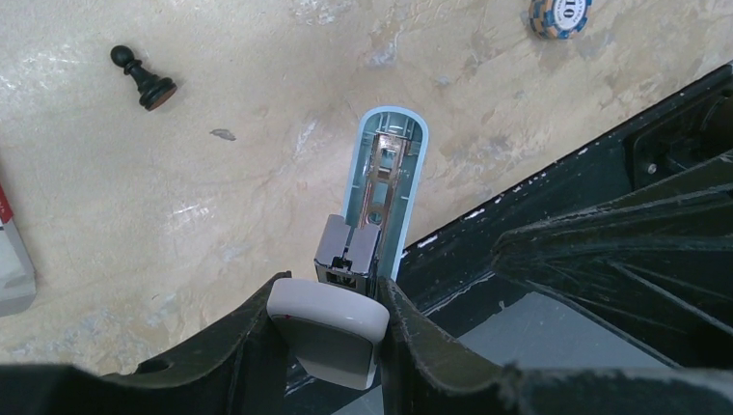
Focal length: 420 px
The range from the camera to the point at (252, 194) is 266 mm.
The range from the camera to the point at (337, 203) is 292 mm.
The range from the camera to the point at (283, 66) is 245 mm.
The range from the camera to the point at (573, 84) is 332 mm.
